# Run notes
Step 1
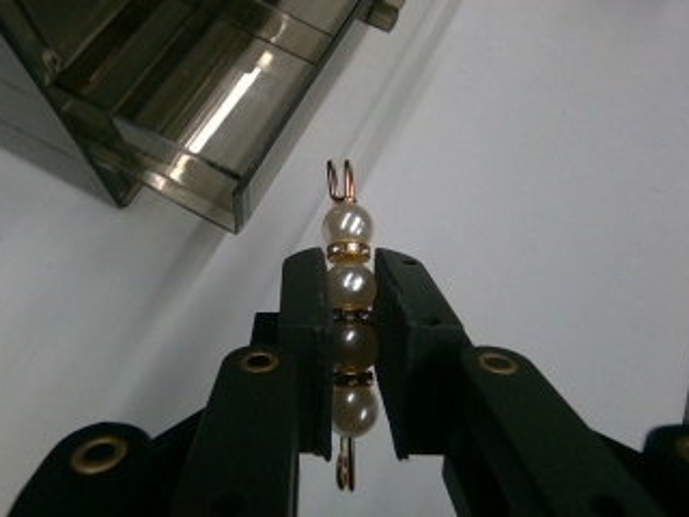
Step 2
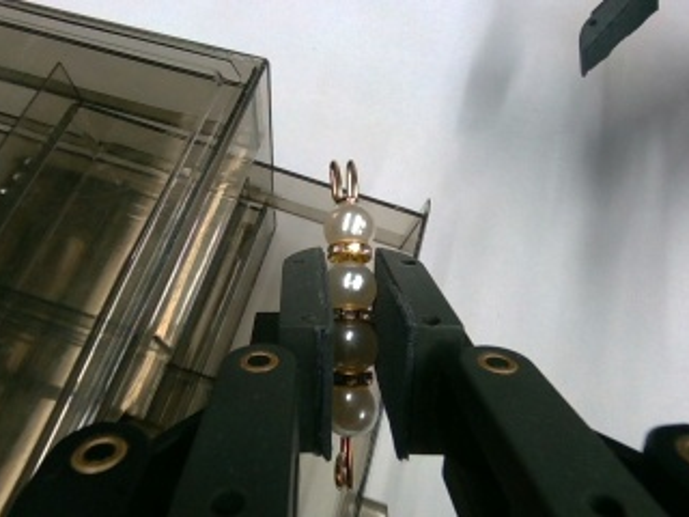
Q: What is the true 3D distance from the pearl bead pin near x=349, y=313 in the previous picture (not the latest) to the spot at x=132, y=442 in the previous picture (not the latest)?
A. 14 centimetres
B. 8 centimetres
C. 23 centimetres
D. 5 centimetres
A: D
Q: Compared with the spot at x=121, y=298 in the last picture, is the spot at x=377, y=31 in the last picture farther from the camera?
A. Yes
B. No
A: A
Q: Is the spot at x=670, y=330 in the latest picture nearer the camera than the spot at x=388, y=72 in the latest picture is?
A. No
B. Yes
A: B
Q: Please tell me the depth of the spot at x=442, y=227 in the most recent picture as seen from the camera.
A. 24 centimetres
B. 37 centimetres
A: A
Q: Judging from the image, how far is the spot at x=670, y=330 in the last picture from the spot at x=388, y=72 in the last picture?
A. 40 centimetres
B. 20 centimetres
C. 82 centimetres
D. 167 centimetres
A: B
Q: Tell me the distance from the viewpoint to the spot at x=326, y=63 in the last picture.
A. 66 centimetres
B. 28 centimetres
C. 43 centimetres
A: B
